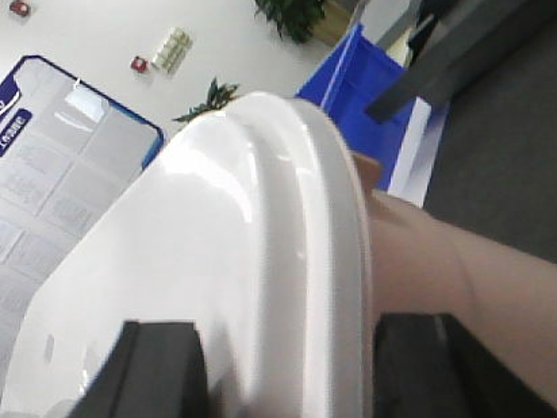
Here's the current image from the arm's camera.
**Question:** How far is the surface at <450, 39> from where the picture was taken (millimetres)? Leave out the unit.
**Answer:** 883

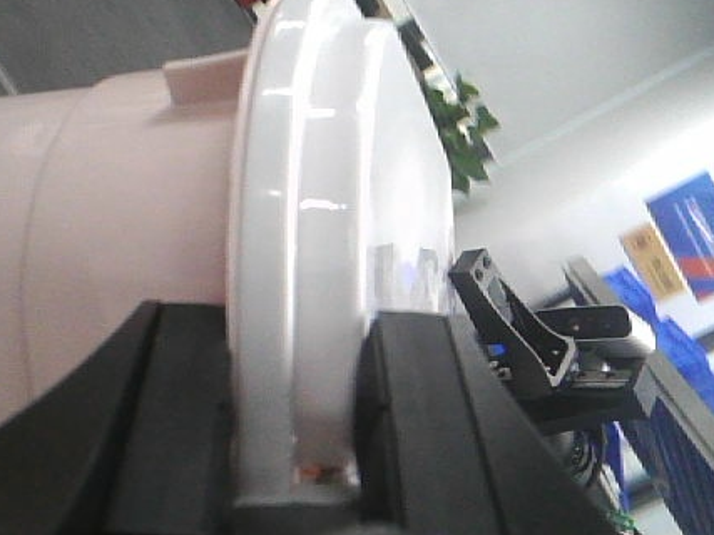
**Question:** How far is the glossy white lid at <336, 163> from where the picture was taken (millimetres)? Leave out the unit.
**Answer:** 113

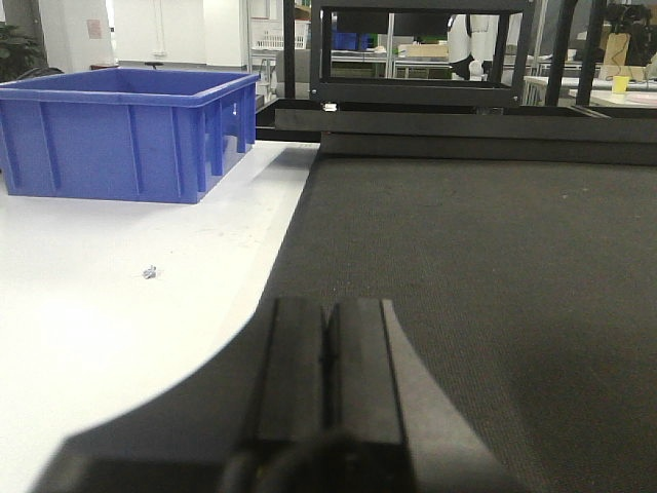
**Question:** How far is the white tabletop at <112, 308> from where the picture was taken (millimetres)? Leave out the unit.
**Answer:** 485

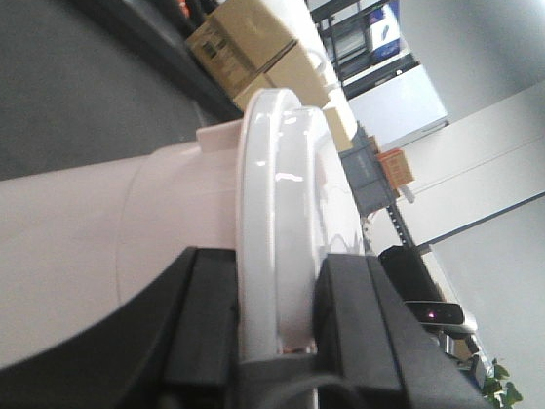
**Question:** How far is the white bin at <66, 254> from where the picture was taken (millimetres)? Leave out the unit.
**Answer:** 190

